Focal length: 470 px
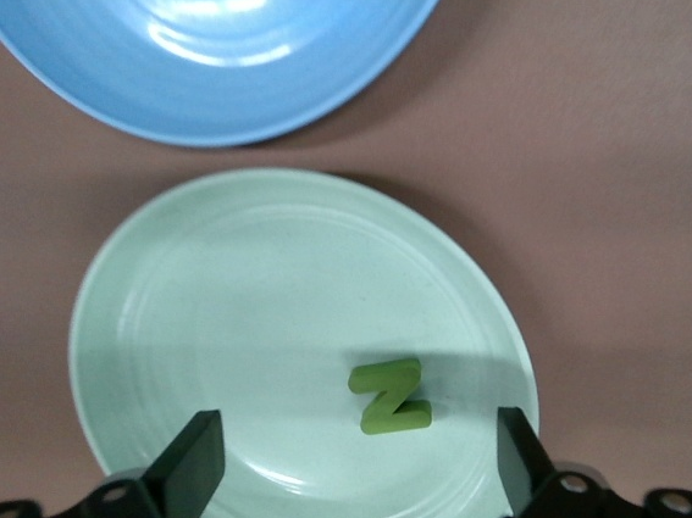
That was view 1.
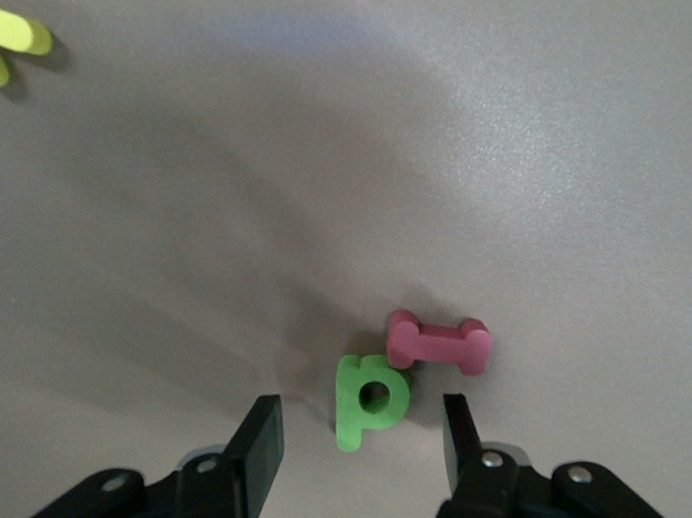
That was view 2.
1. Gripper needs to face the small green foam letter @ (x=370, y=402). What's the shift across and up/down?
Needs 3 mm to the right and 7 mm up to point at the small green foam letter @ (x=370, y=402).
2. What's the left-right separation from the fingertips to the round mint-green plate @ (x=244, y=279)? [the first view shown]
53 mm to the left, more or less.
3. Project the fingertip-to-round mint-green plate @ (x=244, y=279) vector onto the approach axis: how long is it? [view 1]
46 mm.
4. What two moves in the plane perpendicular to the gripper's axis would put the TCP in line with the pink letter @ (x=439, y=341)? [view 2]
25 mm to the right and 31 mm up to line up with the pink letter @ (x=439, y=341).
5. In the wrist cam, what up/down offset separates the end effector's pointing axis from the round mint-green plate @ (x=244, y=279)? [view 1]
Go 40 mm up.
